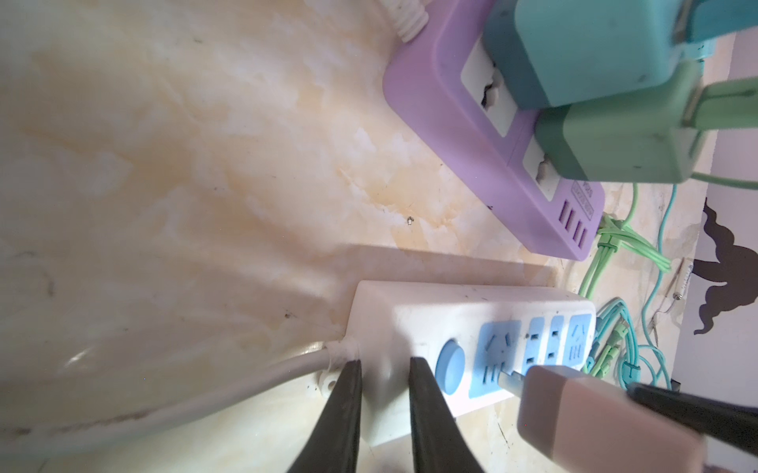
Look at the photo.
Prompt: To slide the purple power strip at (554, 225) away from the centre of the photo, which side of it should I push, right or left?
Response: left

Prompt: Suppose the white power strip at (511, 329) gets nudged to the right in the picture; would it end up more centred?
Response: no

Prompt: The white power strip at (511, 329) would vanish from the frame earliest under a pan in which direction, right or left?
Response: left

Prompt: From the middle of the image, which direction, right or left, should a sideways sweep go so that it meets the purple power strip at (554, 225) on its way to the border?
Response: right

